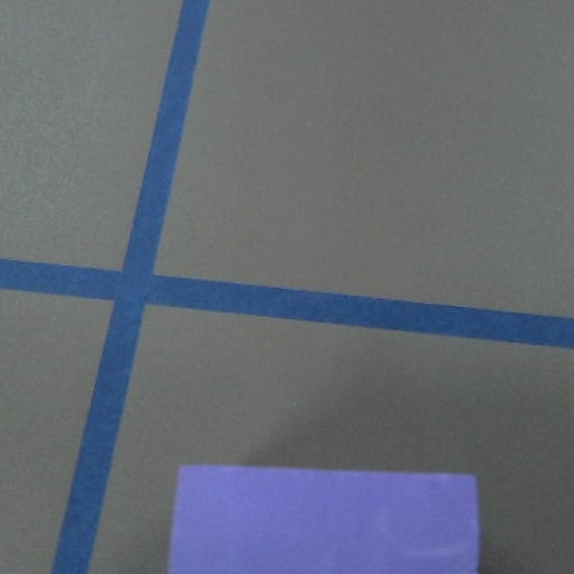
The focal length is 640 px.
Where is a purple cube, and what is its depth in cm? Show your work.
Location: (259, 532)
Edges: (174, 532), (477, 532)
Apparent size = 477 - 174 = 303 px
Physical size: about 5.8 cm
Depth = focal length * physical size / apparent size = 640 * 5.8 / 303 = 12.3 cm
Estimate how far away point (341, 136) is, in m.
0.22
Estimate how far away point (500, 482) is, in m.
0.18
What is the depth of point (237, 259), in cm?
20.8
